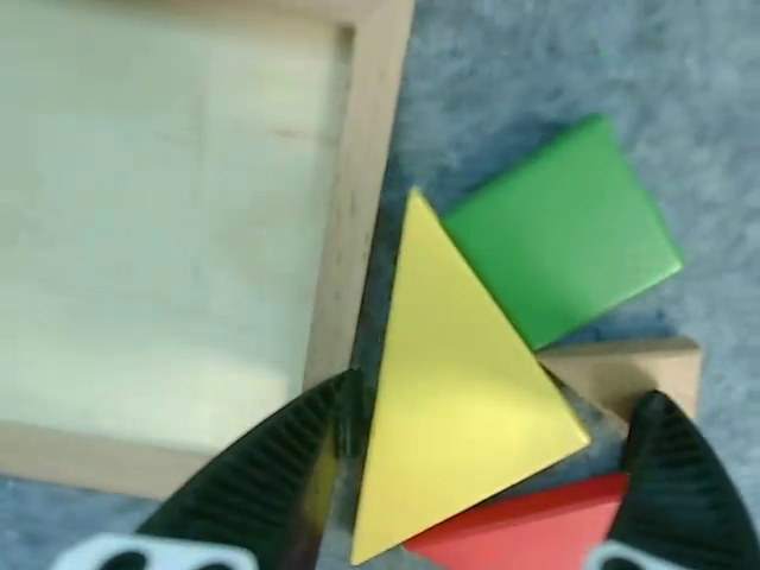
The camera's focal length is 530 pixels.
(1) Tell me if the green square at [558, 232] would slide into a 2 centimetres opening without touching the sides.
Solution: no
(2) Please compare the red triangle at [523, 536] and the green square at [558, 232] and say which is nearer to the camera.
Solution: green square
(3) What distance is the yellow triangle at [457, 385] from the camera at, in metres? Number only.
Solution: 0.115
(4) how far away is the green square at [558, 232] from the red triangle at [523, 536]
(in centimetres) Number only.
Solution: 7.4
